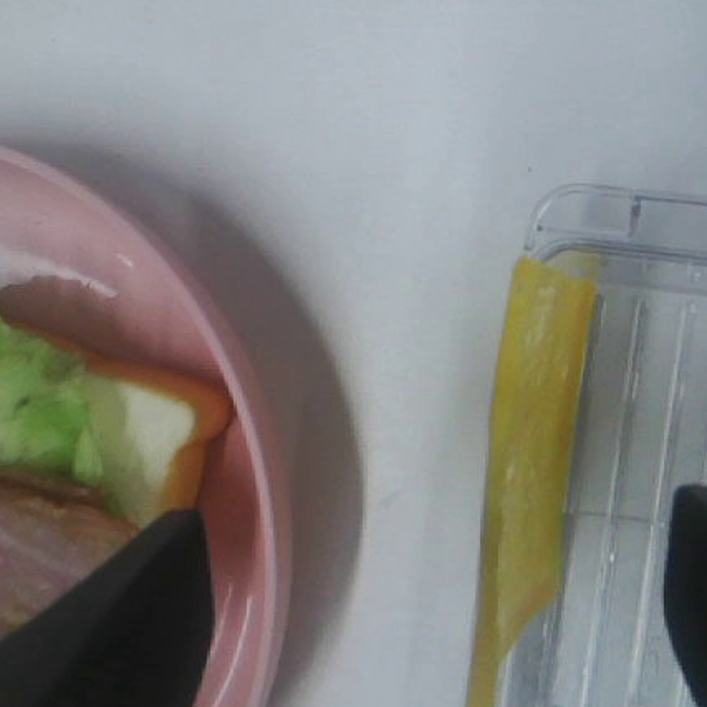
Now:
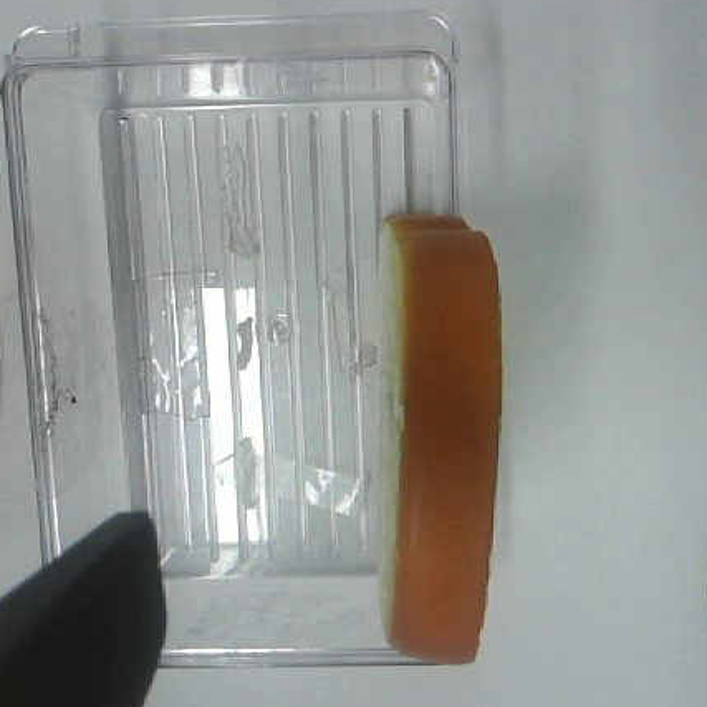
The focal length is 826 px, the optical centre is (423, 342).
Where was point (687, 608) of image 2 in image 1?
out of view
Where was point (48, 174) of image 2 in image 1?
[475, 351]
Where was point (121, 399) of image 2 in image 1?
[511, 671]
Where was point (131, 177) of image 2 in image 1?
[588, 374]
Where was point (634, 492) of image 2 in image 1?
out of view
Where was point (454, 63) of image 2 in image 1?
out of view
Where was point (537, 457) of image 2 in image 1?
out of view
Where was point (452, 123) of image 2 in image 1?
out of view
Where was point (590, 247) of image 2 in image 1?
out of view
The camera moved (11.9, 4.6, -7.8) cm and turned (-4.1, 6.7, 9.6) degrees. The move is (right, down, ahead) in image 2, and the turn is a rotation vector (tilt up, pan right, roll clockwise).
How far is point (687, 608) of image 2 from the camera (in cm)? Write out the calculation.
In image 1: out of view, so can't triangulate
Estimated depth ~ 30.2 cm
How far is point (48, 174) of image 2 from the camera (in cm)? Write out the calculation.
In image 1: (475, 351)
Lens distortion: small
With the camera's turn undone = (475, 351) rotated by (4.1, -6.7, -9.6) degrees = (375, 291)
Disparity in x = 375 - 48 = 327 px
Pixels from centre = 375 - 423 = -48 px
Depth = (focal length * move right - pixels from centre * move ahead) / disparity = (826 * 11.9 - (-48) * (-7.8)) / 327 = (9829.4 - 374.4) / 327 = 9455 / 327 = 28.9 cm
